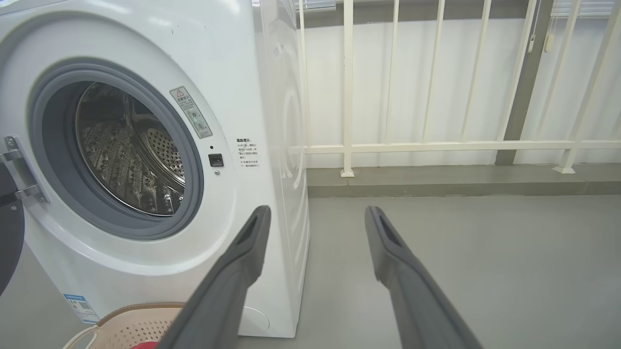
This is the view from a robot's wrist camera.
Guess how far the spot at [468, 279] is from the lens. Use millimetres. 735 mm.
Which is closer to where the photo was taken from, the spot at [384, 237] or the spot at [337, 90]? The spot at [384, 237].
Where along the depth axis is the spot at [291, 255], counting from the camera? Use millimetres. 541 mm.
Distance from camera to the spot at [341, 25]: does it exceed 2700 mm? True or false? False.
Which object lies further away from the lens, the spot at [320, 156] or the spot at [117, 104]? The spot at [320, 156].
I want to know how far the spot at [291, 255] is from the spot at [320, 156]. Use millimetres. 990 mm.
